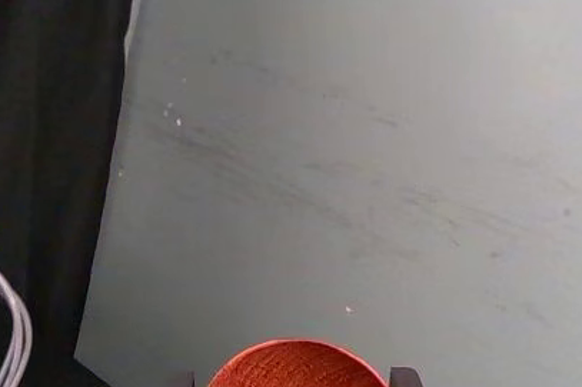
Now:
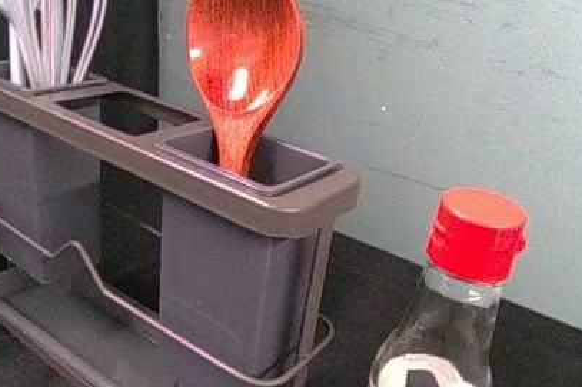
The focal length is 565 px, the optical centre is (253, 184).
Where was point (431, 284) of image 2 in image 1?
out of view
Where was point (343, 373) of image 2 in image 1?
out of view
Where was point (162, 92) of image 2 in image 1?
[104, 230]
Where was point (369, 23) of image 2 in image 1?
[345, 217]
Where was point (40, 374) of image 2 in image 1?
out of view
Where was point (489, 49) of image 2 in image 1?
[473, 276]
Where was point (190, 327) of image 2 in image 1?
out of view
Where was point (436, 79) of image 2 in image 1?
[411, 293]
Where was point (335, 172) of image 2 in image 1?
out of view
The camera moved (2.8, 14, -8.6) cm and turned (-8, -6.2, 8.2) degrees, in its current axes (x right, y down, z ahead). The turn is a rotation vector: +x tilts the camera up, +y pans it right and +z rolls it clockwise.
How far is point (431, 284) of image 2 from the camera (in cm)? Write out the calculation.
In image 1: out of view, so can't triangulate
Estimated depth ≈ 20.1 cm
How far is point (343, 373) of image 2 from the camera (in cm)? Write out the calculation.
In image 1: out of view, so can't triangulate
Estimated depth ≈ 35.9 cm
